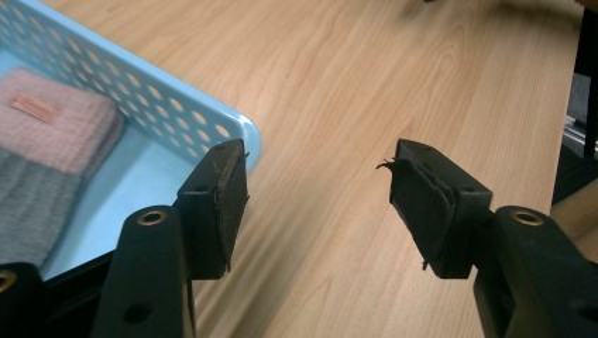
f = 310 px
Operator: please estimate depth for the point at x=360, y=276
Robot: 0.20 metres.
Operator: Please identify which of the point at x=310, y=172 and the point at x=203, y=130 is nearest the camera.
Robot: The point at x=203, y=130.
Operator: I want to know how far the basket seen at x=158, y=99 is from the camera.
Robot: 0.17 metres.
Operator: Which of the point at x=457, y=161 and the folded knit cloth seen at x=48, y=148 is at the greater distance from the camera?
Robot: The point at x=457, y=161.
